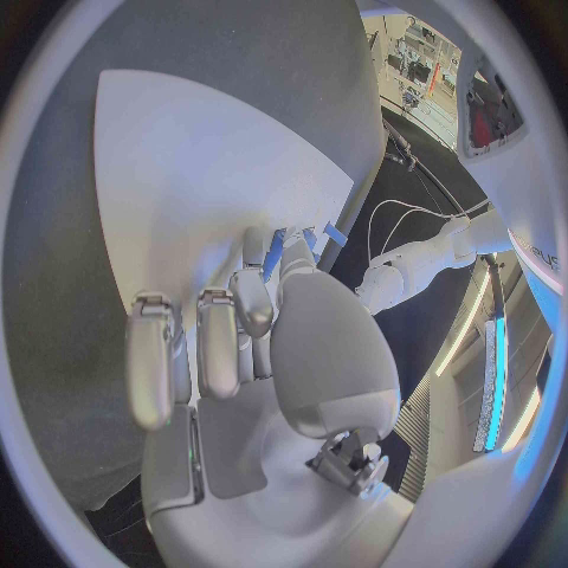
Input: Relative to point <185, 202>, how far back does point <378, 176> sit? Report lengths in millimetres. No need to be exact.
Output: Around 509 millimetres, I think.
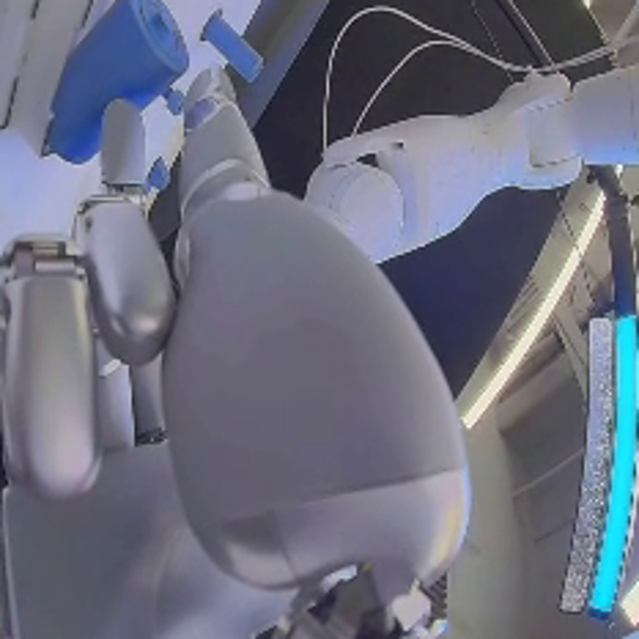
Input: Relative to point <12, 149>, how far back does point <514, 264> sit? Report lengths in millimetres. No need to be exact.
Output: Around 994 millimetres, I think.
